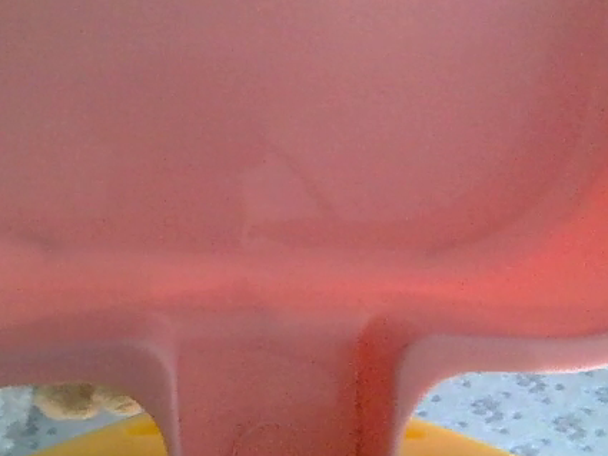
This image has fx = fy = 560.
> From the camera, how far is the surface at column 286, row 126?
90 millimeters
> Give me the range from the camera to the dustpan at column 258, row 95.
88 millimeters
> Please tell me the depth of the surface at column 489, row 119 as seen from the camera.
94 millimeters
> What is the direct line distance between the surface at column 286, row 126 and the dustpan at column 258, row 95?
7 millimeters
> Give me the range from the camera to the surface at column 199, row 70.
86 millimeters
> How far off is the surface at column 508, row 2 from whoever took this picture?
91 millimeters
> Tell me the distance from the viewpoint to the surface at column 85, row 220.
86 millimeters
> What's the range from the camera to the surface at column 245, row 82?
87 millimeters
